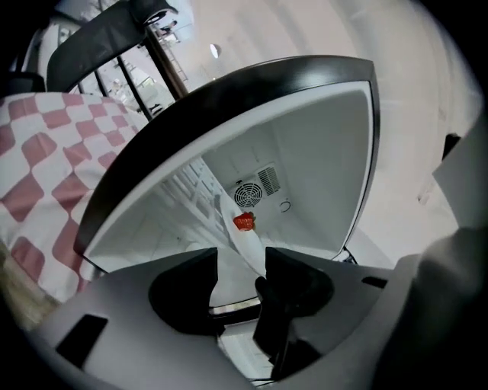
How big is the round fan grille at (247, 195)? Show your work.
True span ≈ 7.7 cm
Endpoints: (234, 195), (261, 195)
Apparent span = 261 - 234 = 27 px
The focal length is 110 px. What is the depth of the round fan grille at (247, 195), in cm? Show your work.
Distance from the camera = focal length * true span / apparent span = 110 * 7.7 / 27 = 31.4 cm
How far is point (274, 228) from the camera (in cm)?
39.1
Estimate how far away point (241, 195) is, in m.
0.304
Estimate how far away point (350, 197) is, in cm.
13.5
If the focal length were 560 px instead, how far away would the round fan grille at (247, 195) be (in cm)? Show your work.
Distance from the camera = focal length * true span / apparent span = 560 * 7.7 / 27 = 159.7 cm
